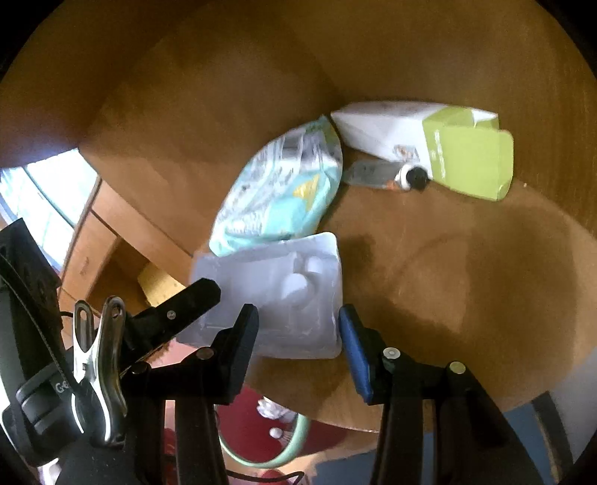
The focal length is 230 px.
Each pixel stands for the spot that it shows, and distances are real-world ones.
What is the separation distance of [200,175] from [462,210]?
1.130 feet

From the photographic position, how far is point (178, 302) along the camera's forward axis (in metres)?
0.118

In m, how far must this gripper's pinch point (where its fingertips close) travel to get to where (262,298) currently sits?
0.026

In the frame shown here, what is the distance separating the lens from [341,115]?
0.785 ft

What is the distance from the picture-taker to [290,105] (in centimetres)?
29.2

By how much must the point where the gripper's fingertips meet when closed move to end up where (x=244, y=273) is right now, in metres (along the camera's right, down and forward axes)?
(-0.038, -0.021, 0.026)

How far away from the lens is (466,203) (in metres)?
0.132

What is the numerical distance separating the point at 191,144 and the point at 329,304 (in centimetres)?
31.2

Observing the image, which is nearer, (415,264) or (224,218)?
(415,264)

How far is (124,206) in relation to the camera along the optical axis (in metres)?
0.595

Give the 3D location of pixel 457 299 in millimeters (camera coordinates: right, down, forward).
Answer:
(89, 27, 104)

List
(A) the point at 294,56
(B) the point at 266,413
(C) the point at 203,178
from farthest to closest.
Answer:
(B) the point at 266,413 > (C) the point at 203,178 > (A) the point at 294,56

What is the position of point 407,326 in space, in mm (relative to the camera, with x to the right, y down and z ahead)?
(61, 42, 114)

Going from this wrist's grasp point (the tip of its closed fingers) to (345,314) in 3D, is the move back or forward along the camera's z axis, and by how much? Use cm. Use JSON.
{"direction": "back", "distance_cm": 2.1}

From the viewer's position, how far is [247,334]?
3.85 inches

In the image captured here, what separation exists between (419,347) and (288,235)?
0.143 metres

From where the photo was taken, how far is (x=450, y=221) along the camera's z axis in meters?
0.134

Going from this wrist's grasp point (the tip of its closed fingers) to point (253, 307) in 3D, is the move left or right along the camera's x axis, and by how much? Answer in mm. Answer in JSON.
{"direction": "left", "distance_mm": 25}

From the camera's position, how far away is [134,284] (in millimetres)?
1217

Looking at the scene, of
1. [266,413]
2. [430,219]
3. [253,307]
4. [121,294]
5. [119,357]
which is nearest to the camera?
[119,357]

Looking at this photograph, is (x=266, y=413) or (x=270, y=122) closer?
(x=270, y=122)

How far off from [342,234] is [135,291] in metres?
1.506

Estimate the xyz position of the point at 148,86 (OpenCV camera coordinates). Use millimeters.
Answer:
(-224, -245, 218)

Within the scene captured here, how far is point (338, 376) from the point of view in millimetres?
119

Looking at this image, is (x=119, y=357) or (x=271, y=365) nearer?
(x=119, y=357)

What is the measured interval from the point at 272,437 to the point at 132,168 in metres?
0.624

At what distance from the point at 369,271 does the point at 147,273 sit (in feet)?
4.739
